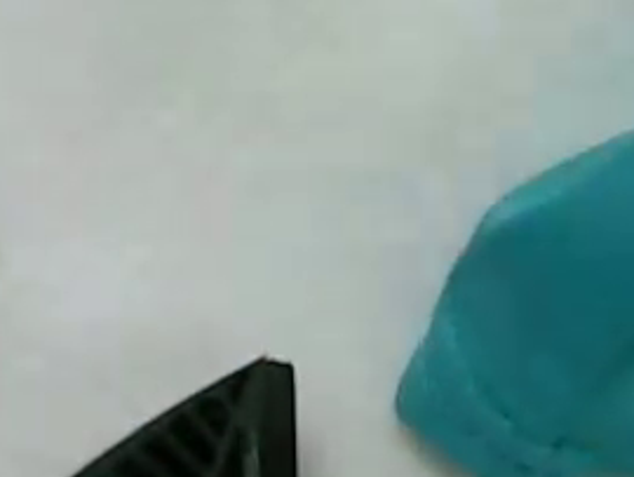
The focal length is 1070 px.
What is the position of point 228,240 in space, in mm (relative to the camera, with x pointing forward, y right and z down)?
(143, -12, 0)

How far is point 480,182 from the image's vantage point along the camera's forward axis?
0.444 ft

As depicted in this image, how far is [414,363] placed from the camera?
13.7cm

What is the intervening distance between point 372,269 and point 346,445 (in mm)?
25

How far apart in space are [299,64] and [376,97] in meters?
0.011

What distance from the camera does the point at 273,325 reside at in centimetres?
14.5

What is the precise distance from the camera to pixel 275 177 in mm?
139

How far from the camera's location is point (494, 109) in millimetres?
133

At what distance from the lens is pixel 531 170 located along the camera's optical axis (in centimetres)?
13.4

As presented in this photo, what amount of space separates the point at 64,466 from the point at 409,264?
0.191ft

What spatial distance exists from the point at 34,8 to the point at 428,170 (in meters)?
0.055

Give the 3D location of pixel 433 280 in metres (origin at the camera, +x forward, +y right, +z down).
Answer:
(0.139, 0.015, 0.006)

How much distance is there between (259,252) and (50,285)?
1.18 inches

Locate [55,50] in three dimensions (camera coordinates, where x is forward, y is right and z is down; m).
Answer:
(0.140, -0.034, -0.025)

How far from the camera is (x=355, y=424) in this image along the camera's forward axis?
145 millimetres

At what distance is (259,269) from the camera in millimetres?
143

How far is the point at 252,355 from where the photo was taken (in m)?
0.146

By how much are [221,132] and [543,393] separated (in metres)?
0.052
